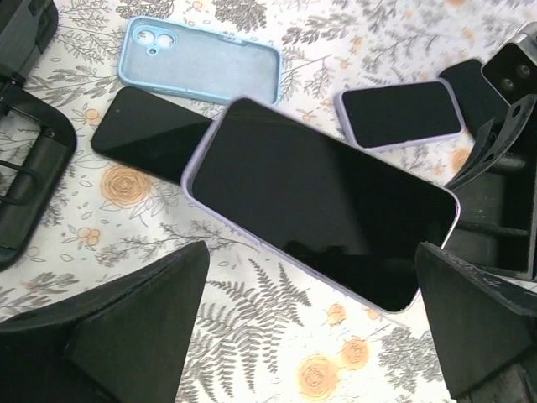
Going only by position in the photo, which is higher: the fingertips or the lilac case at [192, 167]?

the lilac case at [192, 167]

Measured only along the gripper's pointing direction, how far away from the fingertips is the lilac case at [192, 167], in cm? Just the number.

6.9

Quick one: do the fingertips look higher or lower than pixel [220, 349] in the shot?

higher

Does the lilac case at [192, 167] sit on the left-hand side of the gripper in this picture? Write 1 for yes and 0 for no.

1

